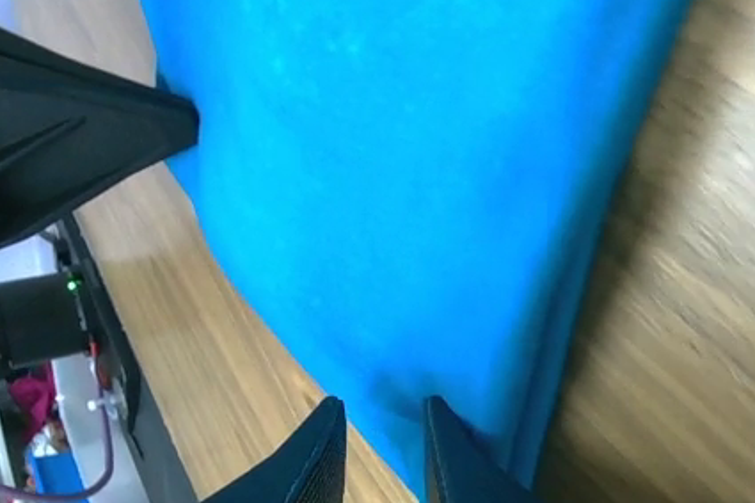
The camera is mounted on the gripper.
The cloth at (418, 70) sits 3 in from the gripper's fingertips.
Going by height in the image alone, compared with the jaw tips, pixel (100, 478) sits lower.
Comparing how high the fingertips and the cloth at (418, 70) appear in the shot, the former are lower.
